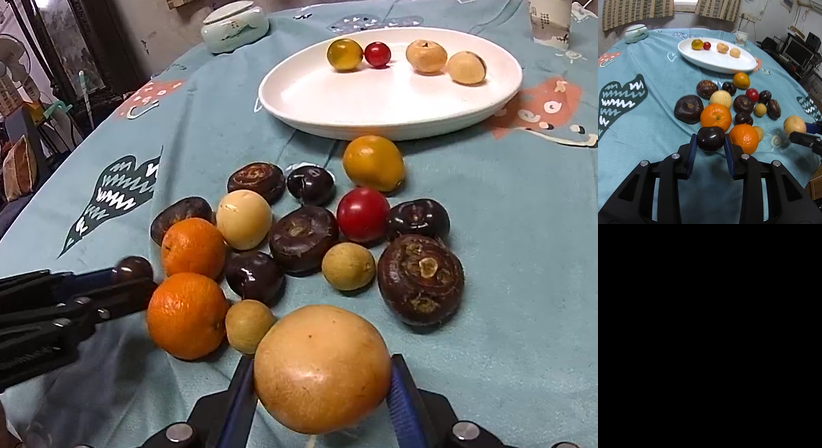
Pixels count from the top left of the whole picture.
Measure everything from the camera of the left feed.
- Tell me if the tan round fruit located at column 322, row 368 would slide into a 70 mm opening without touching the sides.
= yes
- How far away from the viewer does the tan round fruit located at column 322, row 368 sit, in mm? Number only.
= 99
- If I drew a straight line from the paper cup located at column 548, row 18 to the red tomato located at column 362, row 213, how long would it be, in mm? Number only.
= 414
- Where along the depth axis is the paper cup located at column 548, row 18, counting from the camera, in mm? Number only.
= 295
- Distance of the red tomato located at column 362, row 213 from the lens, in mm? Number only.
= 194
